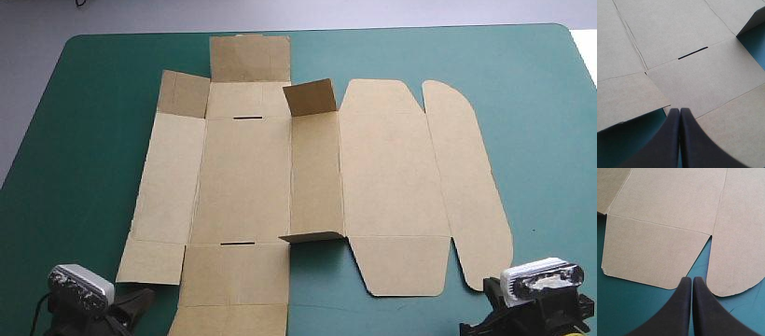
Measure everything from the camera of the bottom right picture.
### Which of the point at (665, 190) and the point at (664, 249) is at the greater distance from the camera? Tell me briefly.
Looks like the point at (665, 190).

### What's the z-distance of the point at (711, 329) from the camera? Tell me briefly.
Looks like 6.4 cm.

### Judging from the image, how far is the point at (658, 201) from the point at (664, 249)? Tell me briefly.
roughly 8.5 cm

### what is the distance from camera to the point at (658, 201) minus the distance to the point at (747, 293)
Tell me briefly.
Around 6.0 cm deeper.

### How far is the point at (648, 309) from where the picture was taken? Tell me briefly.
Roughly 21.6 cm.

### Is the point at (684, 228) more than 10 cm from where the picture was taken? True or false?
True.

